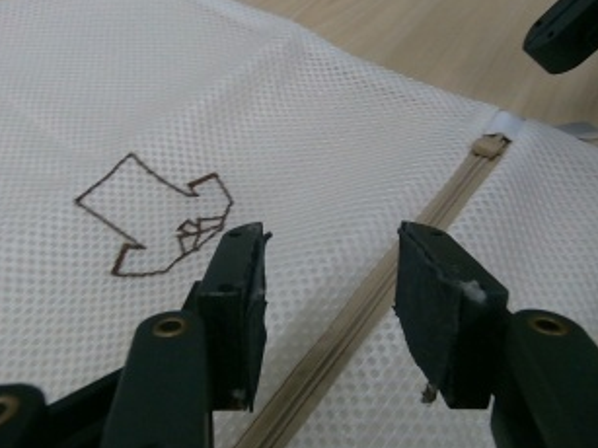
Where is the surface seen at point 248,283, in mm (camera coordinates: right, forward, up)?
(-9, 79, -11)

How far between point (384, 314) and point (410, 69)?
16.4 centimetres

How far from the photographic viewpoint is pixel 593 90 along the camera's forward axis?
0.24 metres

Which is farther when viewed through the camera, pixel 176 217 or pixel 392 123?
pixel 392 123

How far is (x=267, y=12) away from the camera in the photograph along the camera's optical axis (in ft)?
0.91

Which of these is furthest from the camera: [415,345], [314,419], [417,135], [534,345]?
[417,135]

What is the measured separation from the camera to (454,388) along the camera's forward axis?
7.7 centimetres

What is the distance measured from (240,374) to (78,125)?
0.633 ft

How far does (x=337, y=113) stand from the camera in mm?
224

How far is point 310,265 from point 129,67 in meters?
0.17

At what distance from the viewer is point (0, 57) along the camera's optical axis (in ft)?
0.81

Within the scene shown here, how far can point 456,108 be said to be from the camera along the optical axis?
224 millimetres

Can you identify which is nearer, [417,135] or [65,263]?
[65,263]

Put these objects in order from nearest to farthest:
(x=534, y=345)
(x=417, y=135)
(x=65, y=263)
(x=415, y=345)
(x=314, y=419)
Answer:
1. (x=534, y=345)
2. (x=415, y=345)
3. (x=314, y=419)
4. (x=65, y=263)
5. (x=417, y=135)

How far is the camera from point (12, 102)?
225 millimetres

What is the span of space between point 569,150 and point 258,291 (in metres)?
0.18

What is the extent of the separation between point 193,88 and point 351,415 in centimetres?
18.6

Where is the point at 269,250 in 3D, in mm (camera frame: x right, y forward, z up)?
(-12, 174, -11)

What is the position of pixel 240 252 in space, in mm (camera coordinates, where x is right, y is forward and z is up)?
(-12, 87, -6)

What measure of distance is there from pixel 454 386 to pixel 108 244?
0.487ft

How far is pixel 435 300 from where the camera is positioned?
8.2cm

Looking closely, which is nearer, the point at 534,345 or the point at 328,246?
the point at 534,345

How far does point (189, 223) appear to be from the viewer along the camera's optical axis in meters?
0.18
